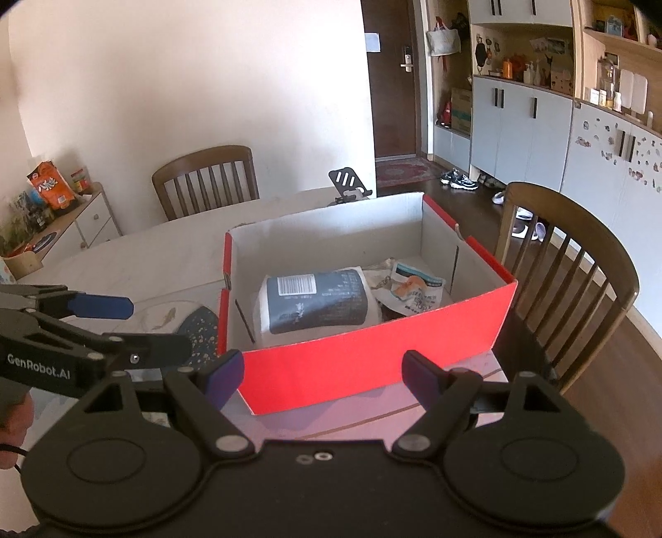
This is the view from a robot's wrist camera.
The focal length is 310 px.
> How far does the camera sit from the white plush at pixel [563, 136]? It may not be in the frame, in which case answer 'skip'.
skip
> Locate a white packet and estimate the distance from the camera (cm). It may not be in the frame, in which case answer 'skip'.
[413, 290], 34cm
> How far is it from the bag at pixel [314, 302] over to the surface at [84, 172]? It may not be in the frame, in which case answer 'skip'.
Roughly 143cm.
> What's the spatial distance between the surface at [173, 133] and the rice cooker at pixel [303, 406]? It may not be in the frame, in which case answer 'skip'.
skip
